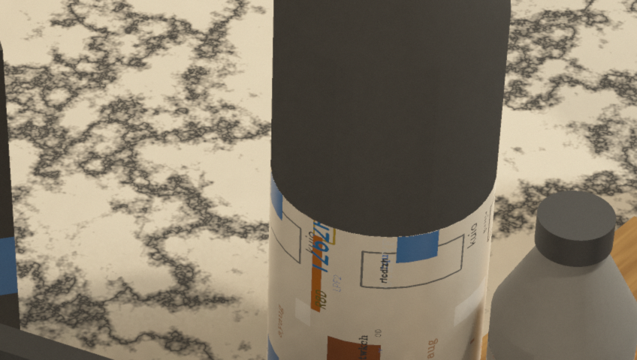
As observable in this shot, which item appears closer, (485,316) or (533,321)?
(533,321)

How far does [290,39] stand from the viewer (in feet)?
3.058

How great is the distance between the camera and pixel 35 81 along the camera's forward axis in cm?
129.5

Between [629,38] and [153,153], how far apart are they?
26.4cm

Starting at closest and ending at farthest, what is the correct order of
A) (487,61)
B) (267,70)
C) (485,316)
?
(487,61) < (485,316) < (267,70)

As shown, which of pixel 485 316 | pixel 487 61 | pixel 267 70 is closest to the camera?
pixel 487 61

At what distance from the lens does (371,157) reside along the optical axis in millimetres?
940

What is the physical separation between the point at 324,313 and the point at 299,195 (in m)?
0.053

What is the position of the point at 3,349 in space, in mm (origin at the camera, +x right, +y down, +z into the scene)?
(-118, 63, 961)

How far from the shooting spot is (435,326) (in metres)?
0.999

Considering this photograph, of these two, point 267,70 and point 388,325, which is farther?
point 267,70

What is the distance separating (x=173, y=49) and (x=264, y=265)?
0.177 metres

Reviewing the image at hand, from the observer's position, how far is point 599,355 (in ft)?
3.213

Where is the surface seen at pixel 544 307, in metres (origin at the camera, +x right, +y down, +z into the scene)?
(0.086, 0.049, 0.976)

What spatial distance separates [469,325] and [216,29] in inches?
14.36

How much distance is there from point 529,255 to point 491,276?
200 millimetres

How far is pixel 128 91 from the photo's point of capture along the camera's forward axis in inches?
50.80

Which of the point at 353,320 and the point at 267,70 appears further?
the point at 267,70

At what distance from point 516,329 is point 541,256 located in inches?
1.21

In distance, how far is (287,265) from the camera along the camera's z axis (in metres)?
0.998

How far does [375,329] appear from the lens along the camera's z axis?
992 mm

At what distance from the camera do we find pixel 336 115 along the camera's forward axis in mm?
934

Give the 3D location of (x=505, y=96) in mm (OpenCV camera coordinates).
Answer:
(95, -42, 1296)
